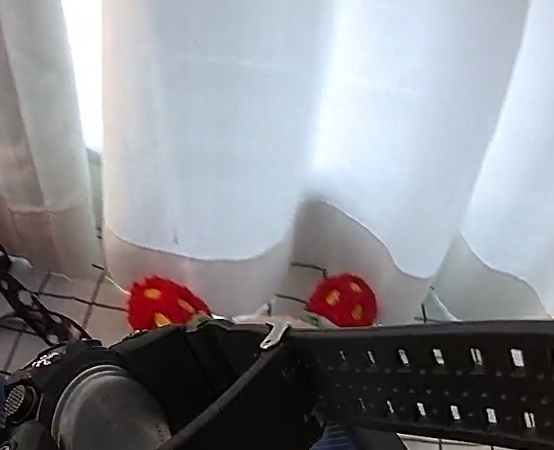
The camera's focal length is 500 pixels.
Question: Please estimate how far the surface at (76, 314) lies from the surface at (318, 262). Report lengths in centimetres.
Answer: 20.8 cm.

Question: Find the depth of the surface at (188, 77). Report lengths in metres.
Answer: 0.245 m.

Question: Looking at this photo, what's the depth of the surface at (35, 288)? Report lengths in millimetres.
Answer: 368 mm.

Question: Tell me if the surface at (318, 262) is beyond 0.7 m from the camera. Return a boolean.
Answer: False

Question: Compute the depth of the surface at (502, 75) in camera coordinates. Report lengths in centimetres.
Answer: 25.4 cm.

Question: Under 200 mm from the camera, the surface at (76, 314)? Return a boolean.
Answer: False

